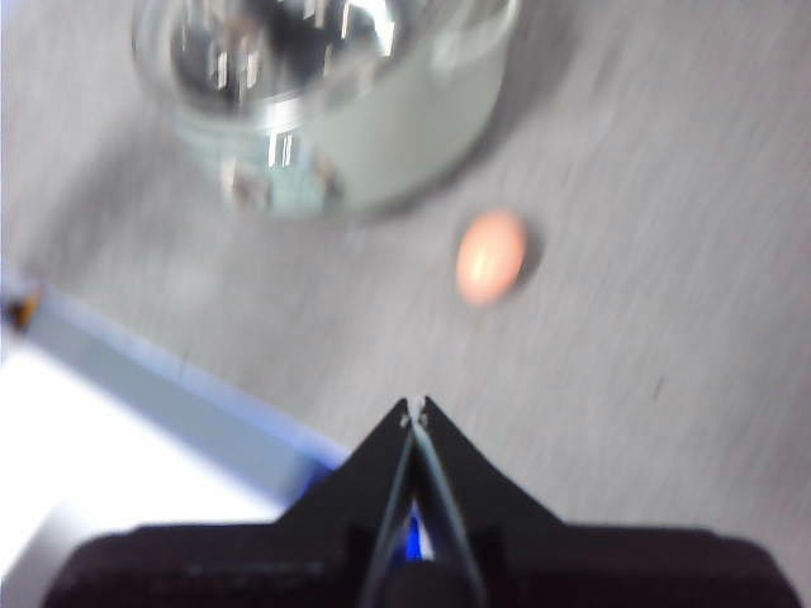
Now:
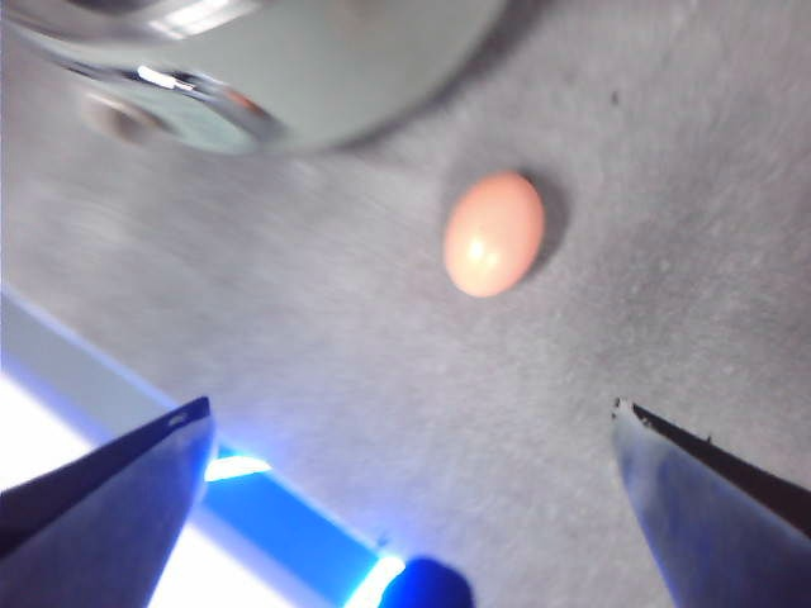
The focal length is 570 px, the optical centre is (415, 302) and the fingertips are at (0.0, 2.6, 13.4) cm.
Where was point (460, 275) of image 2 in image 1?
[469, 283]
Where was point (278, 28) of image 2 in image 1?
[365, 117]
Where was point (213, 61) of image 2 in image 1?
[322, 140]
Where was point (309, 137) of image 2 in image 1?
[369, 194]
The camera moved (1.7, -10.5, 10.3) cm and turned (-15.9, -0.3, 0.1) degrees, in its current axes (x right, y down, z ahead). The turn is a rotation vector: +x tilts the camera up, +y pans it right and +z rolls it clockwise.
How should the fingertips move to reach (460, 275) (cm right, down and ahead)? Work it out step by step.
In image 1: (469, 283)
Lens distortion: small
With the camera's turn undone = (469, 283) rotated by (15.9, 0.3, -0.1) degrees = (475, 119)
Disparity in y = 119 - 275 = -156 px
Pixels from centre = 119 - 302 = -183 px
Depth = (focal length * move down - pixels from centre * move ahead) / disparity = (570 * (-10.5) - (-183) * 10.3) / (-156) = (-5985 - (-1884.9)) / (-156) = -4100.1 / (-156) = 26.3 cm
Right of the camera = (x - centre x) * depth / focal length = (460 - 415) * 26.3 / 570 = 2.1 cm
Down from the camera = (y - centre y) * depth / focal length = (275 - 302) * 26.3 / 570 = -1.2 cm
From the fingertips = (right, down, depth) - fingertips = (2.1, -1.2, 26.3) - (0.0, 2.6, 13.4) = (2.1, -3.8, 12.9) cm
Between the fingers? no
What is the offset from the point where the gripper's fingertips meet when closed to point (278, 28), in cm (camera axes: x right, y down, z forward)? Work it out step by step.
In image 1: (365, 117)
Lens distortion: small
With the camera's turn undone = (365, 117) rotated by (15.9, 0.3, -0.1) degrees = (360, -80)
Disparity in y = -80 - 28 = -108 px
Pixels from centre = -80 - 302 = -382 px
Depth = (focal length * move down - pixels from centre * move ahead) / disparity = (570 * (-10.5) - (-382) * 10.3) / (-108) = (-5985 - (-3934.6)) / (-108) = -2050.4 / (-108) = 19.0 cm
Right of the camera = (x - centre x) * depth / focal length = (278 - 415) * 19.0 / 570 = -4.6 cm
Down from the camera = (y - centre y) * depth / focal length = (28 - 302) * 19.0 / 570 = -9.1 cm
From the fingertips = (right, down, depth) - fingertips = (-4.6, -9.1, 19.0) - (0.0, 2.6, 13.4) = (-4.6, -11.7, 5.6) cm
Between the fingers? no
